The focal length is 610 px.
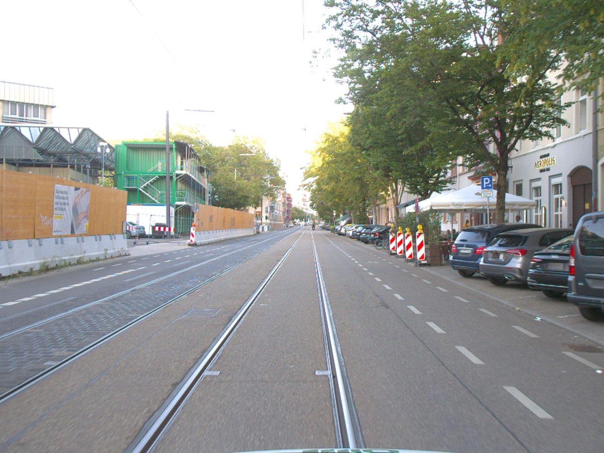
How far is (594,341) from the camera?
874 cm

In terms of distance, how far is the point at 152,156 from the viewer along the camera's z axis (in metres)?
60.5

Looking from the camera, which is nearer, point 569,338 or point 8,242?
point 569,338

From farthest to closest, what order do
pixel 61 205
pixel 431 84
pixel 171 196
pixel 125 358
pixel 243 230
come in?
pixel 243 230 > pixel 171 196 > pixel 61 205 > pixel 431 84 > pixel 125 358

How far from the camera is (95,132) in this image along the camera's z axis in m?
53.5

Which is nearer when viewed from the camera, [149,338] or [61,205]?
[149,338]

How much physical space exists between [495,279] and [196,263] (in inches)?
485

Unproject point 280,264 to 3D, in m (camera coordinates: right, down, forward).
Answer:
(-0.82, 1.38, 23.59)

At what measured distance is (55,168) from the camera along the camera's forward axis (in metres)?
57.7

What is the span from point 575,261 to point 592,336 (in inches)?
60.6

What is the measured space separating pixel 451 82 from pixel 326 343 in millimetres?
12991

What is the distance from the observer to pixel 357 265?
22.9 metres

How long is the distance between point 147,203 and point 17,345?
169 ft

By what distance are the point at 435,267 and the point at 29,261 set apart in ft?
44.7

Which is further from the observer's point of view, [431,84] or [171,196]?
[171,196]

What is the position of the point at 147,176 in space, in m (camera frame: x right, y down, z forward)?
(-15.20, -4.67, 60.39)

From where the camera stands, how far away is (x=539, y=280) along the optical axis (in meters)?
12.6

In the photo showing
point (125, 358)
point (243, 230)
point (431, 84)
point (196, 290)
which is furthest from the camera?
point (243, 230)

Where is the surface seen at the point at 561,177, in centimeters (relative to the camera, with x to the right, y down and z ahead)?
(1121, -202, 2605)

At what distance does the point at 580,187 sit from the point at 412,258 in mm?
7343

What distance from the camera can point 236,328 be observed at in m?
9.13

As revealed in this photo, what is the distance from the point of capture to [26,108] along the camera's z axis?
69103 millimetres

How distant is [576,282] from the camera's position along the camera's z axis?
991 cm
